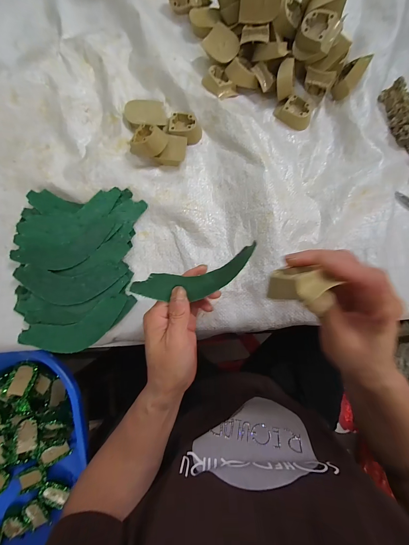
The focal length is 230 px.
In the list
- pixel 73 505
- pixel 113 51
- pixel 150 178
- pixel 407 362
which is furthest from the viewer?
pixel 407 362

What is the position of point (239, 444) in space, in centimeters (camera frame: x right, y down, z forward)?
(3.9, 19.4, 26.1)

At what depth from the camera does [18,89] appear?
1.077ft

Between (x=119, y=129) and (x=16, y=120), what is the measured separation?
0.491ft

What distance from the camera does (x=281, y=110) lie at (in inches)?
14.00

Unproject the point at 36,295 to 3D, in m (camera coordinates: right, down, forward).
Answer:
(-0.209, 0.028, 0.288)

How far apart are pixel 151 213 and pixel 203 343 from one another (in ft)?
2.02

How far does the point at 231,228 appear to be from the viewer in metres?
0.33

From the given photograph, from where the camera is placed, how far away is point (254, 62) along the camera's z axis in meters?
0.35

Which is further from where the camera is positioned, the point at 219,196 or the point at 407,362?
the point at 407,362

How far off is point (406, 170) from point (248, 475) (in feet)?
1.53

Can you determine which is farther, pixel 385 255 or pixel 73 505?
pixel 385 255

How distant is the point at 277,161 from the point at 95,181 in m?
0.26

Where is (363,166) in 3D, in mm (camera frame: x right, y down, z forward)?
(231, -154, 335)

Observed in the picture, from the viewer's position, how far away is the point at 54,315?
0.942ft

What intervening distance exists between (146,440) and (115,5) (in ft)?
2.06

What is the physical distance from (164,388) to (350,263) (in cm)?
18.9

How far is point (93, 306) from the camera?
0.29m

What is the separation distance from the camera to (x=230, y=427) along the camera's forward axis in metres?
0.27

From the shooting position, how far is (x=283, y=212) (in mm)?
313

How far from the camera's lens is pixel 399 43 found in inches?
15.48

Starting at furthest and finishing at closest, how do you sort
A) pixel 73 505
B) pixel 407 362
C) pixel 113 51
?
1. pixel 407 362
2. pixel 113 51
3. pixel 73 505
